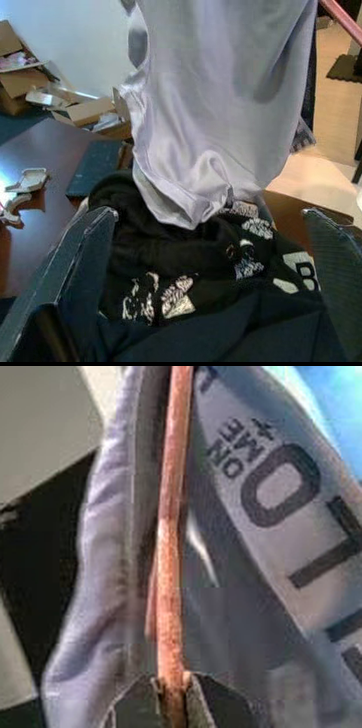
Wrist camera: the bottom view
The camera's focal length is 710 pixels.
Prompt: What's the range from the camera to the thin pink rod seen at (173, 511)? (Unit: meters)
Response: It's roughly 0.130 m from the lens.

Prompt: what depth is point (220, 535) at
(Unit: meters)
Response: I'd say 0.150 m.

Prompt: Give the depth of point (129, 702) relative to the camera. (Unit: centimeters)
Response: It's about 8.8 cm away.

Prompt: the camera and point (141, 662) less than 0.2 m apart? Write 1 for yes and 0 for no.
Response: 1

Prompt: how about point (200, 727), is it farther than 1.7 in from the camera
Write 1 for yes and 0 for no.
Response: 1

